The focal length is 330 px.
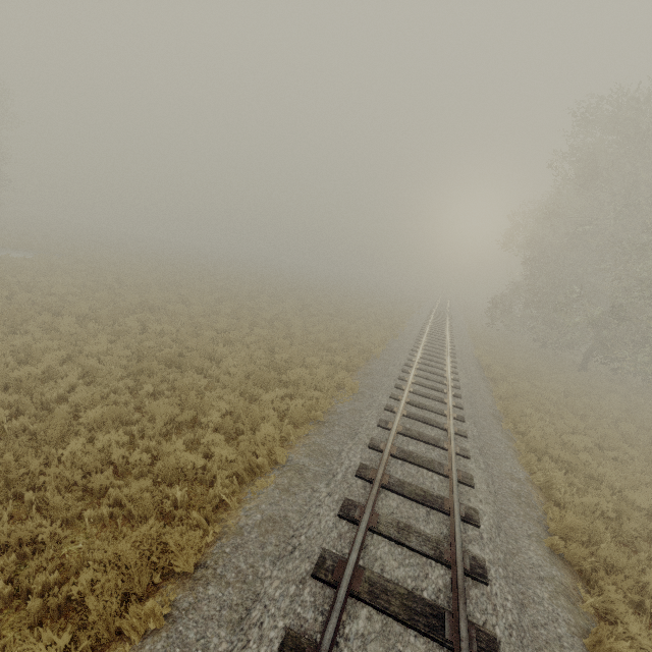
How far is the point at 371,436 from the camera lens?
28.1 ft

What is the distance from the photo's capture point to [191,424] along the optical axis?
8.66 metres

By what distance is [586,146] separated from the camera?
2020cm

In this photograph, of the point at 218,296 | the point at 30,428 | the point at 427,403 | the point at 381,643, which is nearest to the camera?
the point at 381,643

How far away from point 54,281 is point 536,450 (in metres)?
24.3

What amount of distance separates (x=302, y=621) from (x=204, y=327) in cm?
1290

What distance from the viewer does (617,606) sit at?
5387mm

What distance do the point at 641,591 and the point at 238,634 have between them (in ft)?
25.6

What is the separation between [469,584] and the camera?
16.4 ft

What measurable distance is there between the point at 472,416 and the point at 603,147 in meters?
17.9

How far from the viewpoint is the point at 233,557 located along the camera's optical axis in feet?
15.8

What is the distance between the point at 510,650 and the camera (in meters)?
4.21

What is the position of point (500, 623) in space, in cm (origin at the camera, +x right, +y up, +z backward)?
(241, -412, -450)

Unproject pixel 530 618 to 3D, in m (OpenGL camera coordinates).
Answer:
(3.02, -4.33, -4.82)

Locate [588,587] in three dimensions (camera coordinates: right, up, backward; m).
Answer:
(4.93, -4.92, -6.13)

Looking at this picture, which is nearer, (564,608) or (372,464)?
(564,608)

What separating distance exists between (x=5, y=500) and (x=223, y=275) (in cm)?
2922

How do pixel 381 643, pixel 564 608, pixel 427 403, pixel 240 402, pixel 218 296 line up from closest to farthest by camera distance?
1. pixel 381 643
2. pixel 564 608
3. pixel 240 402
4. pixel 427 403
5. pixel 218 296

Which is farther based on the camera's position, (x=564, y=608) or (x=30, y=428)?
(x=30, y=428)

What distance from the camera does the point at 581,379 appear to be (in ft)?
69.4

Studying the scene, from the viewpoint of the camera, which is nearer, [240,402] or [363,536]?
[363,536]
